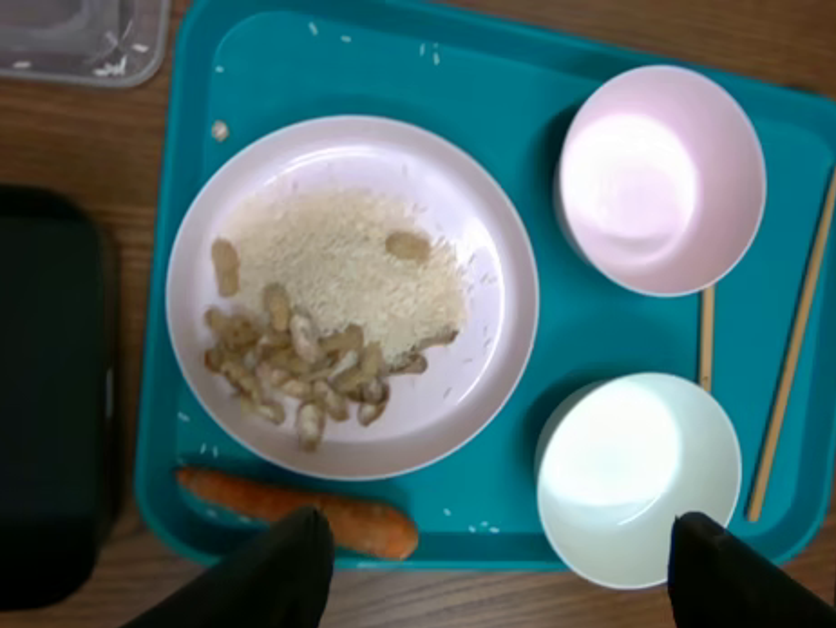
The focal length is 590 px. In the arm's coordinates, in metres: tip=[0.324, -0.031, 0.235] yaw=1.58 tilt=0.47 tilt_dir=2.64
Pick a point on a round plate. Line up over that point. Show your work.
Round plate: pixel (379, 154)
Where the gripper would land: (397, 370)
Gap right in the picture ≈ -0.010 m
Gap up in the picture ≈ 0.114 m
Picture right, in the arm's axes = (cos(yaw), sin(yaw)) = (cos(1.58), sin(1.58)) = (-0.009, 1.000)
Picture up, in the arm's axes = (-sin(yaw), cos(yaw)) = (-1.000, -0.009)
Move = gap right × picture right + gap up × picture up = -0.010 × (-0.009, 1.000) + 0.114 × (-1.000, -0.009) = (-0.114, -0.011) m
Goal = tip + move = (0.324, -0.031) + (-0.114, -0.011) = (0.210, -0.042) m
Distance to move = √((-0.114)² + (-0.011)²) = 0.115 m
Lined up before moving (within 0.02 m)? 0.115 ≥ 0.02, so no
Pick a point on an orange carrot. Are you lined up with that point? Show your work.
Orange carrot: pixel (375, 531)
Where the gripper would land: (397, 370)
Gap right in the picture ≈ -0.012 m
Gap up in the picture ≈ -0.081 m
Picture right, in the arm's axes = (cos(yaw), sin(yaw)) = (cos(1.58), sin(1.58)) = (-0.009, 1.000)
Picture up, in the arm's axes = (-sin(yaw), cos(yaw)) = (-1.000, -0.009)
Move = gap right × picture right + gap up × picture up = -0.012 × (-0.009, 1.000) + (-0.081) × (-1.000, -0.009) = (0.081, -0.011) m
Goal = tip + move = (0.324, -0.031) + (0.081, -0.011) = (0.405, -0.042) m
Distance to move = √(0.081² + (-0.011)²) = 0.082 m
Lined up (within 0.02 m)? 0.082 ≥ 0.02, so no
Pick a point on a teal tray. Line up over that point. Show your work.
Teal tray: pixel (286, 62)
Where the gripper would land: (397, 370)
Gap right in the picture ≈ -0.057 m
Gap up in the picture ≈ 0.160 m
Picture right, in the arm's axes = (cos(yaw), sin(yaw)) = (cos(1.58), sin(1.58)) = (-0.009, 1.000)
Picture up, in the arm's axes = (-sin(yaw), cos(yaw)) = (-1.000, -0.009)
Move = gap right × picture right + gap up × picture up = -0.057 × (-0.009, 1.000) + 0.160 × (-1.000, -0.009) = (-0.159, -0.058) m
Goal = tip + move = (0.324, -0.031) + (-0.159, -0.058) = (0.165, -0.089) m
Distance to move = √((-0.159)² + (-0.058)²) = 0.169 m
Lined up before moving (within 0.02 m)? 0.169 ≥ 0.02, so no
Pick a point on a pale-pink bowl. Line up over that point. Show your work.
Pale-pink bowl: pixel (659, 169)
Where the gripper would land: (397, 370)
Gap right in the picture ≈ 0.154 m
Gap up in the picture ≈ 0.119 m
Picture right, in the arm's axes = (cos(yaw), sin(yaw)) = (cos(1.58), sin(1.58)) = (-0.009, 1.000)
Picture up, in the arm's axes = (-sin(yaw), cos(yaw)) = (-1.000, -0.009)
Move = gap right × picture right + gap up × picture up = 0.154 × (-0.009, 1.000) + 0.119 × (-1.000, -0.009) = (-0.120, 0.153) m
Goal = tip + move = (0.324, -0.031) + (-0.120, 0.153) = (0.204, 0.122) m
Distance to move = √((-0.120)² + 0.153²) = 0.194 m
Lined up before moving (within 0.02 m)? 0.194 ≥ 0.02, so no
